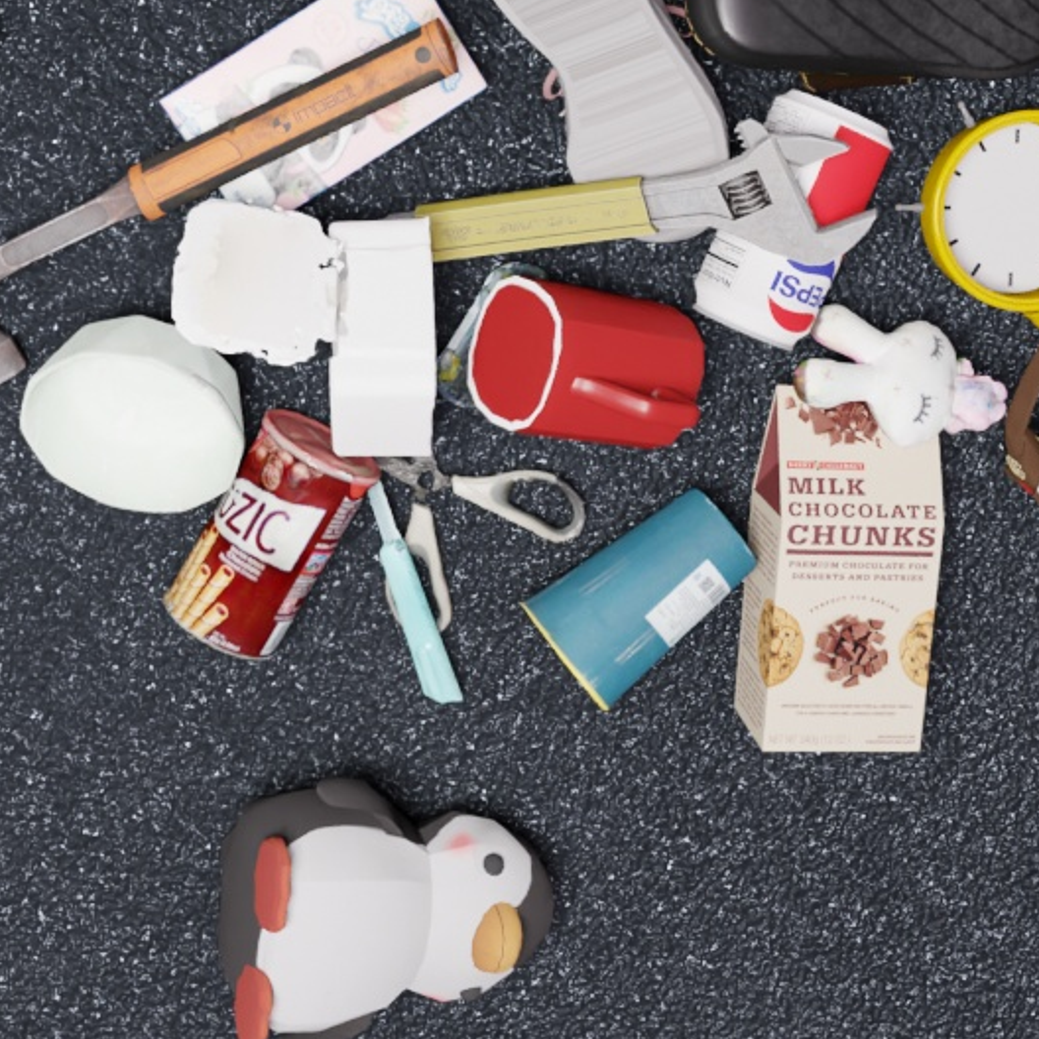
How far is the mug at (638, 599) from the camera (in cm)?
103.6
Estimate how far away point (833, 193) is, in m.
0.97
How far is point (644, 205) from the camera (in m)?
0.96
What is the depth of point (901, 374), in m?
1.00
